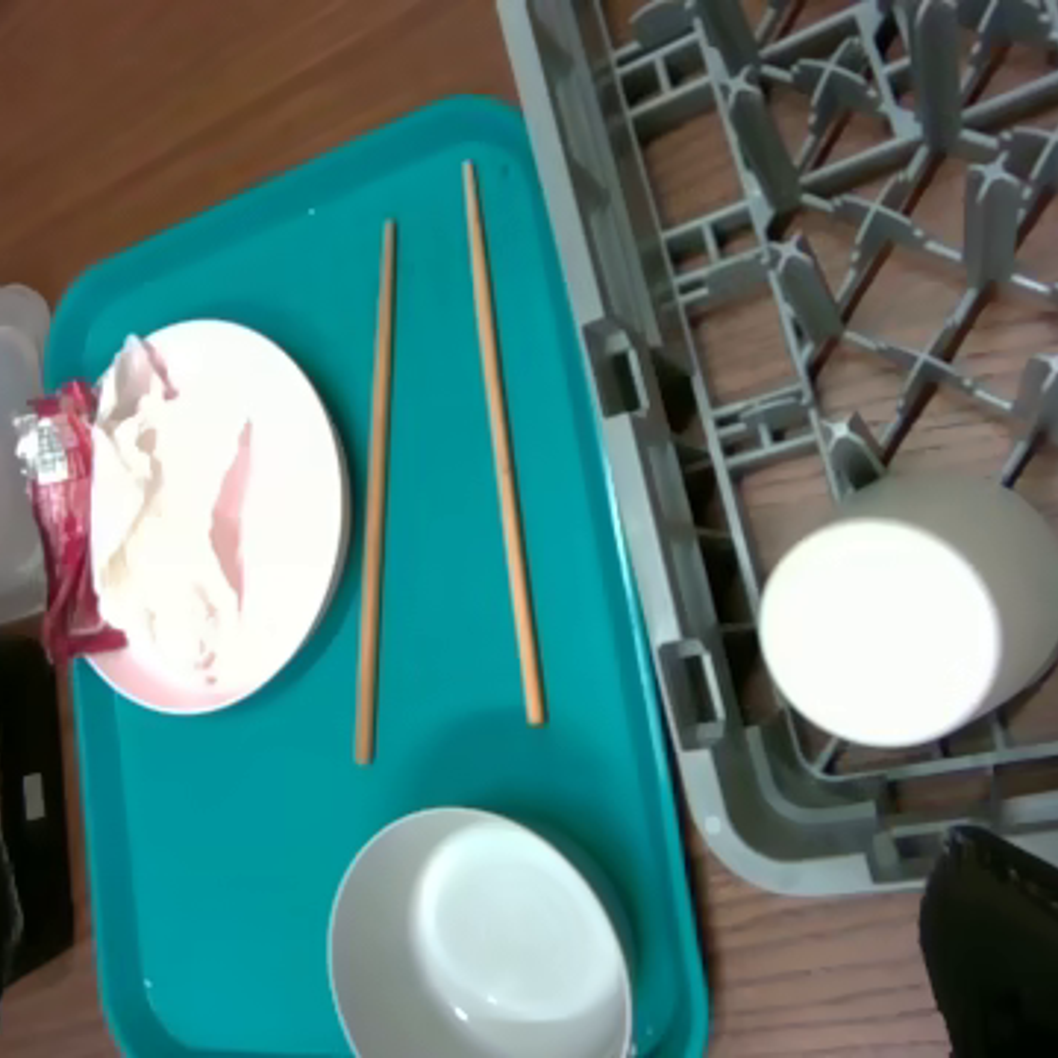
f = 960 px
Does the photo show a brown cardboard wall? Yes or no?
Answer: no
Where in the image do you see the crumpled tissue, and how far from the camera (in cm)? If something is missing from the image, reply 'none'.
Answer: (160,468), 45.2 centimetres
